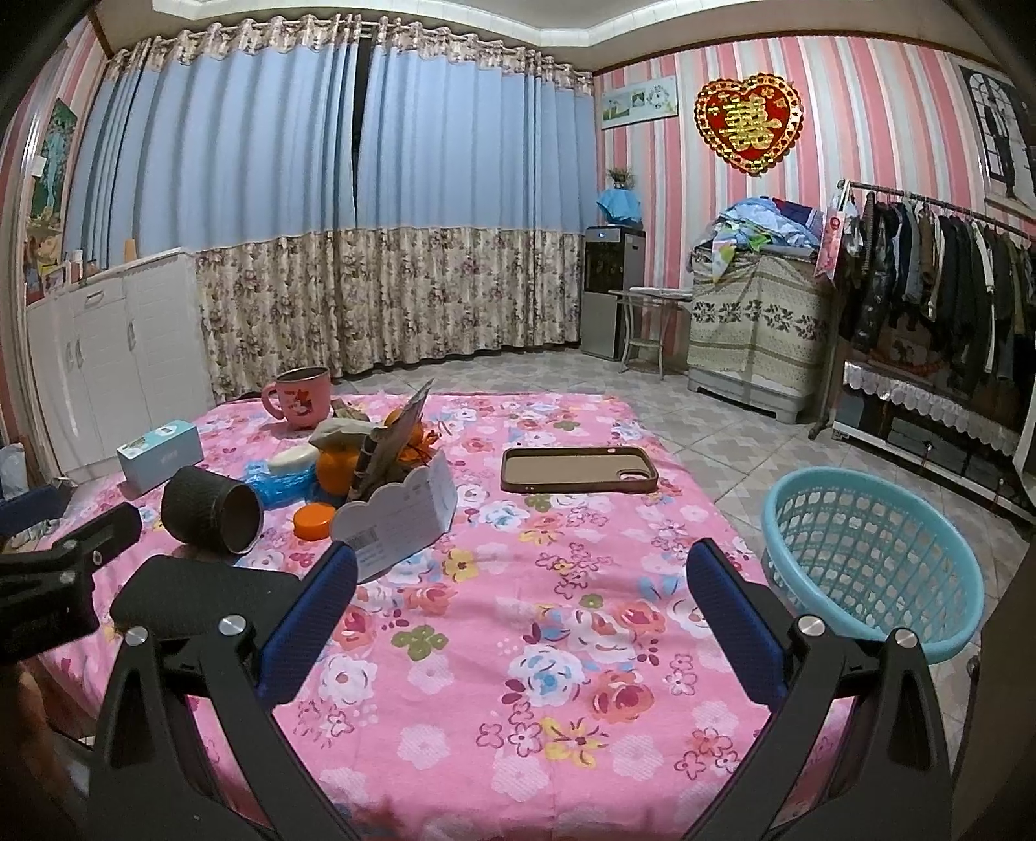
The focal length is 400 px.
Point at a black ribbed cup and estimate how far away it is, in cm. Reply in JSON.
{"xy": [208, 507], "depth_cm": 21.8}
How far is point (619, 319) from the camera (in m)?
2.818
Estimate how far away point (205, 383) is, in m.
1.499
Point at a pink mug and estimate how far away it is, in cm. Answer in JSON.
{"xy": [300, 398], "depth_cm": 45.5}
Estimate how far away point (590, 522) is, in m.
0.305
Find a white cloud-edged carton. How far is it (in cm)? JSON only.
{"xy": [400, 518], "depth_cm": 25.6}
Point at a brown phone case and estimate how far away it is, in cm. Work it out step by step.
Pixel: (579, 468)
Edges: (500, 470), (656, 469)
Size in the image = sqrt((656 - 500)^2 + (470 - 469)^2) = 156 px
Real size ≈ 15.6 cm
Distance from the camera = focal length * real size / size in the image = 400 * 15.6 / 156 = 40.0 cm
